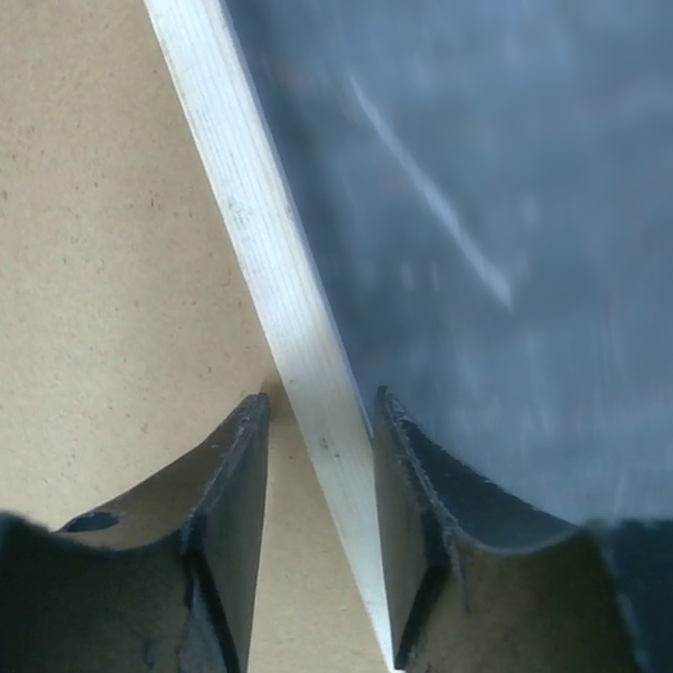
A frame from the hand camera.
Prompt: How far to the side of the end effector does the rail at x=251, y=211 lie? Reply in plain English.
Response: Probably 1.6 cm to the left.

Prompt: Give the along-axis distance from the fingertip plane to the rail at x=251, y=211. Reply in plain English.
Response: 3.4 cm in the pointing direction.

